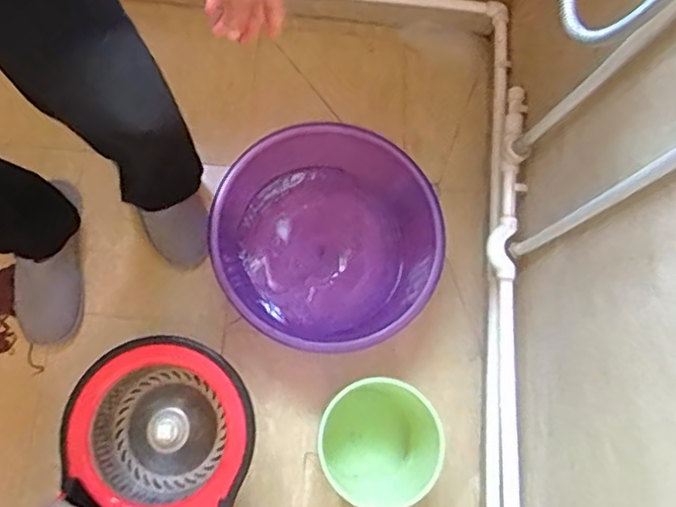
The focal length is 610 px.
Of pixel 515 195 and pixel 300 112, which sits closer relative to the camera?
pixel 515 195

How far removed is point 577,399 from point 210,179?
2.413 ft

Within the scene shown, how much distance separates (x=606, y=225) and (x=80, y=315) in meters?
0.821

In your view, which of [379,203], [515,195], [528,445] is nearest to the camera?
[528,445]

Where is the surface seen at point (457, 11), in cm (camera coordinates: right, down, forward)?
(23.8, -48.4, 122.0)

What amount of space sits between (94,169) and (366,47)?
0.580 metres

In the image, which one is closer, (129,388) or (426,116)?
(129,388)

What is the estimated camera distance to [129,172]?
1003 mm

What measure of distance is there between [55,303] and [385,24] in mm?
822

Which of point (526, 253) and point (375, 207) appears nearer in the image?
point (526, 253)

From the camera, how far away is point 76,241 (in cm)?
102.7

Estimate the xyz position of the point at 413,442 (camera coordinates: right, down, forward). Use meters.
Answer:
(0.118, 0.300, 0.989)

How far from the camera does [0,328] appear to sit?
996 millimetres

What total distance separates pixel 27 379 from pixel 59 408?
0.242ft

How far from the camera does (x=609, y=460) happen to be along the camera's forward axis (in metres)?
0.661

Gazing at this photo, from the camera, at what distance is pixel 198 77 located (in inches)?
46.75

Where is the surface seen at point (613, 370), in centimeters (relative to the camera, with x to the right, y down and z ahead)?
(29.0, 12.3, 66.7)

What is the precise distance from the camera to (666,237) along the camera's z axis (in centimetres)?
59.8

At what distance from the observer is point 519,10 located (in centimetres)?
109.1

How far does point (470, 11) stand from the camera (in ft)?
3.939

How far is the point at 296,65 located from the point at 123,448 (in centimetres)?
76.7

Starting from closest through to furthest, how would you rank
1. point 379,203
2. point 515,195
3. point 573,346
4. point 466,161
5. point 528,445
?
1. point 573,346
2. point 528,445
3. point 515,195
4. point 379,203
5. point 466,161

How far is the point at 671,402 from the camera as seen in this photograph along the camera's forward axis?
565 millimetres
